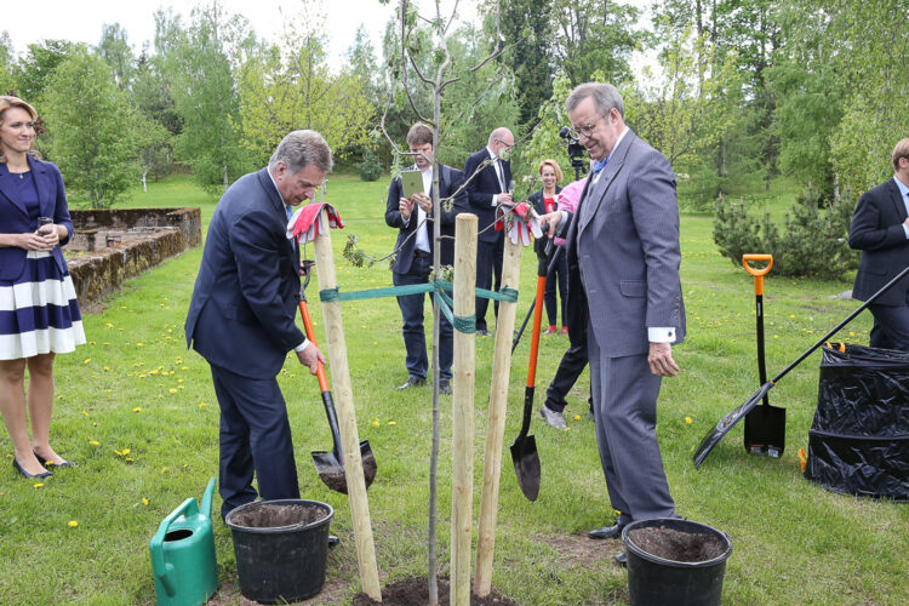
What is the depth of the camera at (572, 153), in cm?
484.8
